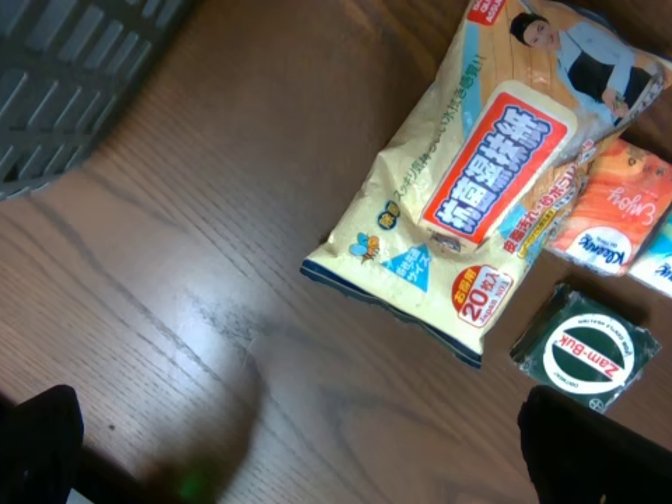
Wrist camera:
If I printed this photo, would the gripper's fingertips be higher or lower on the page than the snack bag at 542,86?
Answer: In the photo, the gripper's fingertips appear lower than the snack bag at 542,86.
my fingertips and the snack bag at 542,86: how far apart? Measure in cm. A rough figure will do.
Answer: Around 23 cm to the snack bag at 542,86.
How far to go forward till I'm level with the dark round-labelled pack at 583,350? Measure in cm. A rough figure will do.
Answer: About 16 cm.
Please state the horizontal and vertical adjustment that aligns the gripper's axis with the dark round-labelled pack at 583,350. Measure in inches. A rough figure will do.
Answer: Shift 7 in to the right and 4 in down.
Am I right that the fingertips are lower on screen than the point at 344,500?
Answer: No.
